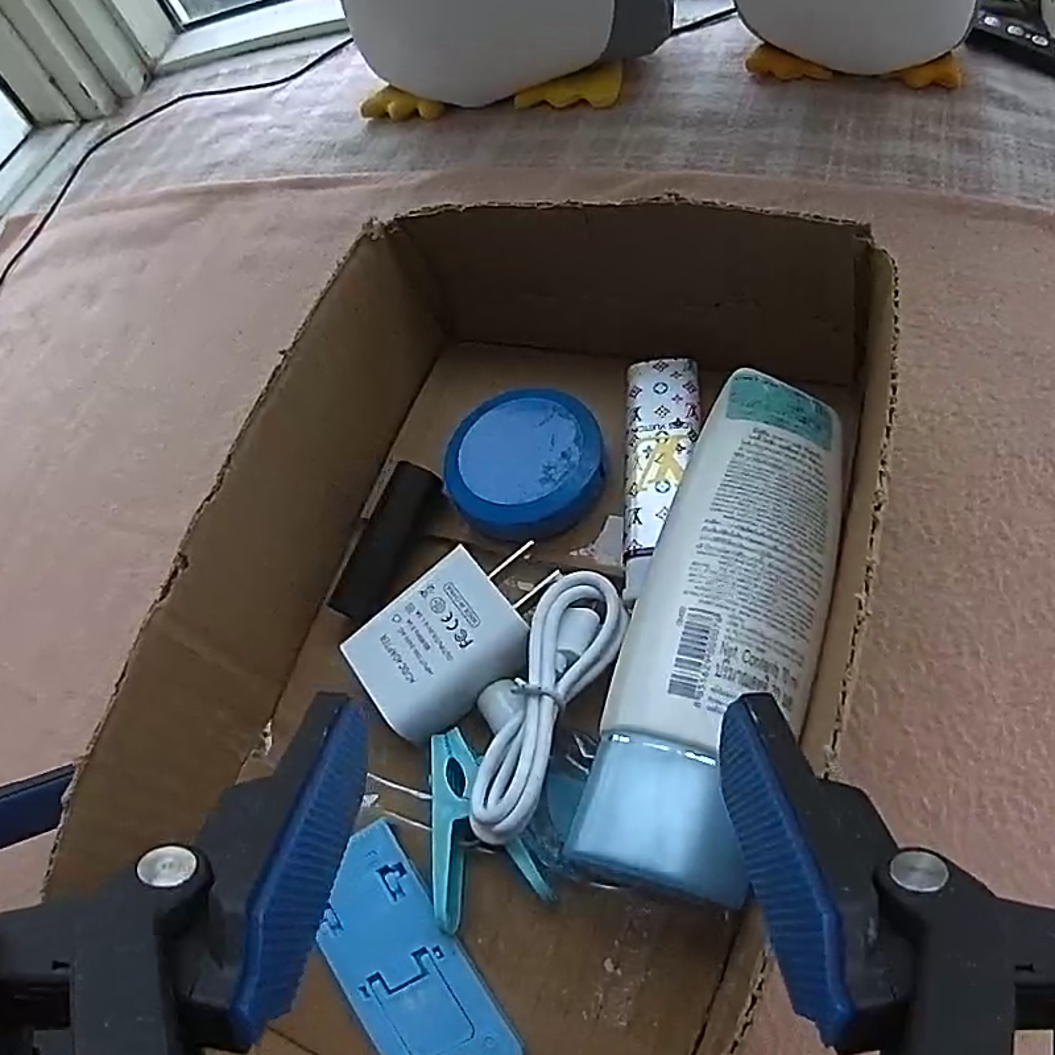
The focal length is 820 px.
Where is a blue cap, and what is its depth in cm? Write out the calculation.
Pixel: (525, 456)
Edges: (443, 480), (602, 450)
Size in the image = √((602 − 443)² + (480 − 450)²) = 162 px
True size ≈ 4.8 cm
Depth = focal length × true size ÷ size in the image = 820 × 4.8 ÷ 162 = 24.3 cm
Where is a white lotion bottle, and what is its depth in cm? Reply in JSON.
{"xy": [731, 611], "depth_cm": 17.8}
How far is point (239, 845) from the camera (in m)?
0.080
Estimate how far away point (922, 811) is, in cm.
17.9
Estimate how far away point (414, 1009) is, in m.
0.177
